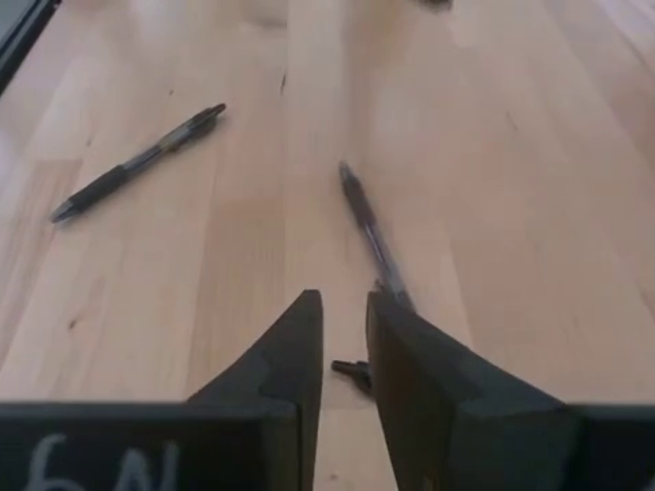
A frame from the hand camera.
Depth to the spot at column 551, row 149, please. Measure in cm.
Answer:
Maybe 30.5 cm.
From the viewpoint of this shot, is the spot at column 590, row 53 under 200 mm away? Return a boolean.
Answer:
false
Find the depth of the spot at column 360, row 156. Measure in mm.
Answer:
It's roughly 302 mm from the lens.
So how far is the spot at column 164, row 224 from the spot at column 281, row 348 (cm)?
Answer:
About 21.7 cm, straight-line.
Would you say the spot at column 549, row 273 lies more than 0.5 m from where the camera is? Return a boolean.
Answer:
false
